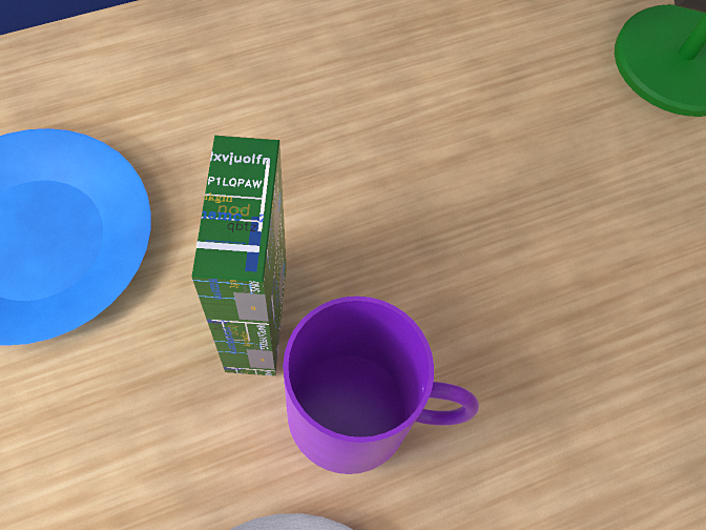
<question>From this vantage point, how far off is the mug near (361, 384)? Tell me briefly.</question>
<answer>Approximately 527 millimetres.</answer>
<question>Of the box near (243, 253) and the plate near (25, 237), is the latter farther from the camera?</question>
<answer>yes</answer>
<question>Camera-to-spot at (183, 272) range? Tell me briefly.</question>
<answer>I'd estimate 559 millimetres.</answer>
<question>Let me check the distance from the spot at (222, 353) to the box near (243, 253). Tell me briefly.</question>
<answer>Somewhere around 133 millimetres.</answer>
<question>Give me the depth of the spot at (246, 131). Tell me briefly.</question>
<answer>The depth is 619 millimetres.</answer>
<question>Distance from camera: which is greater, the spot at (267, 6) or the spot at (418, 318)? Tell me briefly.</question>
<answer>the spot at (267, 6)</answer>
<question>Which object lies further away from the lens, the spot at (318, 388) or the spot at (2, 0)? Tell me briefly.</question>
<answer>Looks like the spot at (2, 0).</answer>
